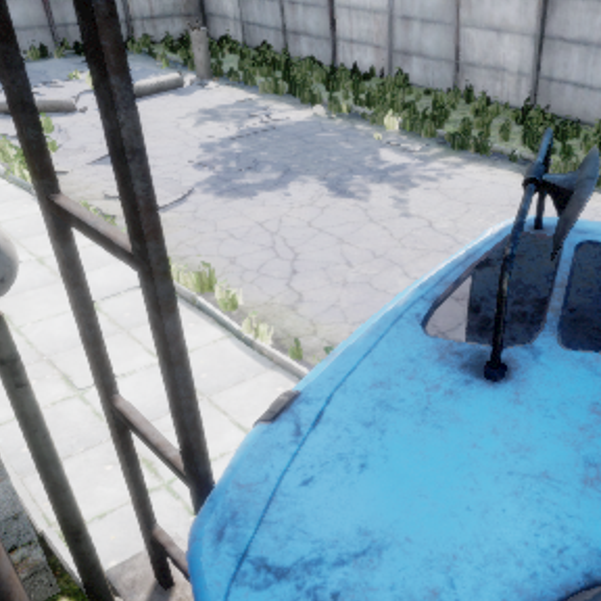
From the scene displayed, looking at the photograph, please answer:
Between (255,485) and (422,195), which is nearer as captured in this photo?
(255,485)

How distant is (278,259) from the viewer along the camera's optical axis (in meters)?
10.9

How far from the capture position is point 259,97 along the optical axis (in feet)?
70.4

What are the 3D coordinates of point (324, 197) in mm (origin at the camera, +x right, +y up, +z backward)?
(555, 1880, -13407)

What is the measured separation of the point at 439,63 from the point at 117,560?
19207 mm

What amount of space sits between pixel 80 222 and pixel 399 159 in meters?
13.1

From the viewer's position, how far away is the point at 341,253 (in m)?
11.0

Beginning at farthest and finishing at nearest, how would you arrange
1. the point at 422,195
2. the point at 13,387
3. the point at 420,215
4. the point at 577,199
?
the point at 422,195 → the point at 420,215 → the point at 13,387 → the point at 577,199

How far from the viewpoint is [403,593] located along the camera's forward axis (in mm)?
1510

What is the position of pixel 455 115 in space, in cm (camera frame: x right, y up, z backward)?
(437, 491, -1890)

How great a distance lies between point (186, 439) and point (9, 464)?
440 centimetres

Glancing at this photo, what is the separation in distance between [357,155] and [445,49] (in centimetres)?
733

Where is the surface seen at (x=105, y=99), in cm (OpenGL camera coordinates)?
(-59, 60, -236)

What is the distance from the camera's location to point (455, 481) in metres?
1.76

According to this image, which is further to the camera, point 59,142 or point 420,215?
point 59,142

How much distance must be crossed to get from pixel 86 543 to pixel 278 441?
1.80 meters

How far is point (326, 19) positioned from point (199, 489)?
956 inches

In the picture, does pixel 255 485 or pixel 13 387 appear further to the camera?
pixel 13 387

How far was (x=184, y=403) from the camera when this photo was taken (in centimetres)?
284

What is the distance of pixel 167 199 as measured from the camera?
13577 millimetres

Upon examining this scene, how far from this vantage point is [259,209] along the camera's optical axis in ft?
42.4

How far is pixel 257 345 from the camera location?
8353 mm

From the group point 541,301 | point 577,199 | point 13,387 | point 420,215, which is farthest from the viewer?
point 420,215
